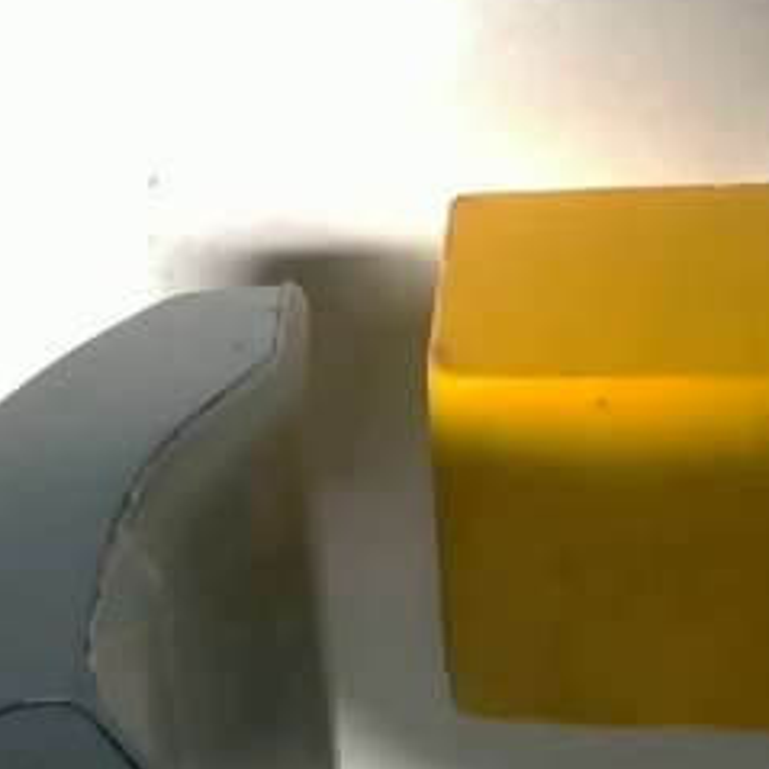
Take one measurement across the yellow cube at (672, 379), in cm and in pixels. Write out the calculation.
Actual size ≈ 5.4 cm
Opposite edges: (672, 188), (672, 725)
Size in the image = 725 - 188 = 537 px
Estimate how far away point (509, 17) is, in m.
0.127
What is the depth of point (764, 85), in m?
0.127
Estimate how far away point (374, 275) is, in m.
0.146
